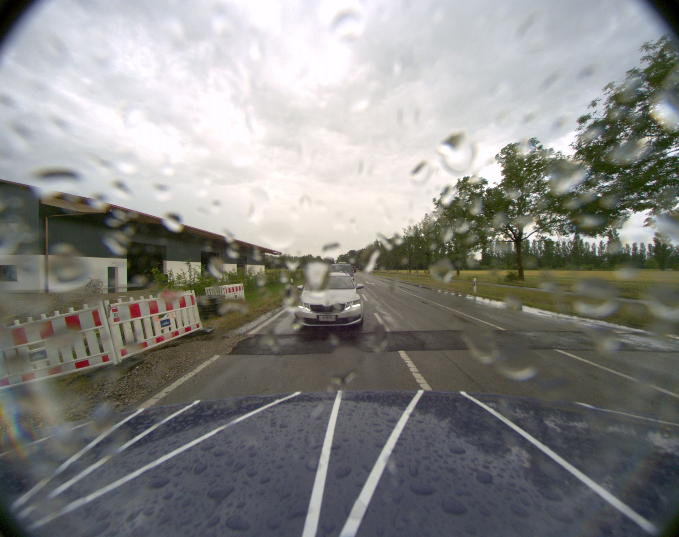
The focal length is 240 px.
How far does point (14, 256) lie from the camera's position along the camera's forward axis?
18733 mm

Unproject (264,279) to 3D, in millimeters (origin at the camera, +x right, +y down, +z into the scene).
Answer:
(-7243, 768, 22574)

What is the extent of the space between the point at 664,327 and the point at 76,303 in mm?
21530

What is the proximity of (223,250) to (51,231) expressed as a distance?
92.4 ft

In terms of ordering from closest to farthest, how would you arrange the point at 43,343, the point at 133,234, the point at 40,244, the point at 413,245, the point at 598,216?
the point at 43,343
the point at 598,216
the point at 40,244
the point at 133,234
the point at 413,245

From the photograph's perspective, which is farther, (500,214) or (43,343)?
(500,214)

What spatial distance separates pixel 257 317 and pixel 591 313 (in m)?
12.3

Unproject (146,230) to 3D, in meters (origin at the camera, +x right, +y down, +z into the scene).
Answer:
(-23.55, -4.88, 28.85)

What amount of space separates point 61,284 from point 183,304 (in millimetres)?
24569

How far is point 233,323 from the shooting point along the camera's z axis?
7.26 m

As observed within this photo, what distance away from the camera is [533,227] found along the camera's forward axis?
23770 mm

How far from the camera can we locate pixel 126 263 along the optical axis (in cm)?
2616

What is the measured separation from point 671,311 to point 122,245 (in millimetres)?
39684

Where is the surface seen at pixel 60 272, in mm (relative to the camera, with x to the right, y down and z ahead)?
(-23520, 90, 20017)

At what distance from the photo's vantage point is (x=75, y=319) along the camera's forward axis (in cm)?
999

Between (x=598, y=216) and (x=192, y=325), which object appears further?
(x=598, y=216)

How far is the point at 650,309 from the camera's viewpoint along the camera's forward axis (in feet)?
30.2

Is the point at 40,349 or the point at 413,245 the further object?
the point at 413,245

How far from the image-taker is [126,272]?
26136 mm

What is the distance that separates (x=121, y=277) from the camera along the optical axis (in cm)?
2551

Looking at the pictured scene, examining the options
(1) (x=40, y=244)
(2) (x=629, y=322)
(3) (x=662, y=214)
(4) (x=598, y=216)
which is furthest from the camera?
(1) (x=40, y=244)

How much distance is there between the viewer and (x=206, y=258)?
7462 centimetres

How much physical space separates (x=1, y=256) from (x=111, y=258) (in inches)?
258
